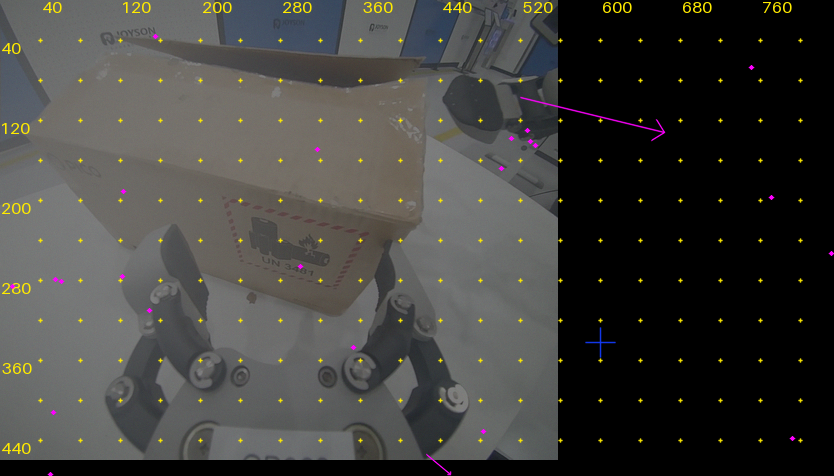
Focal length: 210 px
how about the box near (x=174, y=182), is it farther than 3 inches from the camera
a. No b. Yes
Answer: b
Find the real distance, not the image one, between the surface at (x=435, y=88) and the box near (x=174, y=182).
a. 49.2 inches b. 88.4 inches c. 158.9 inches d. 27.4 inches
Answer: c
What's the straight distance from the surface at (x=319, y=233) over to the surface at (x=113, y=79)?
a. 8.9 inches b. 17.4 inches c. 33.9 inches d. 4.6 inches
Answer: a
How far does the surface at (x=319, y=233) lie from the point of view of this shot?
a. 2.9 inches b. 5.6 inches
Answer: b
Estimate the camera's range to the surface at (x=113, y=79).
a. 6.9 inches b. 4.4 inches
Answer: a
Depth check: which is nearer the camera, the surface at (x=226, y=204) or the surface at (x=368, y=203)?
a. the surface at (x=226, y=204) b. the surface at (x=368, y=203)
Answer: b
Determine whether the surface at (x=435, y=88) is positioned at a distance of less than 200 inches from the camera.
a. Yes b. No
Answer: a
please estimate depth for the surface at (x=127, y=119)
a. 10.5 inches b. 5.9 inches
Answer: b
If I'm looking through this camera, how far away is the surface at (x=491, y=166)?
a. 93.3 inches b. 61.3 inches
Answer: b
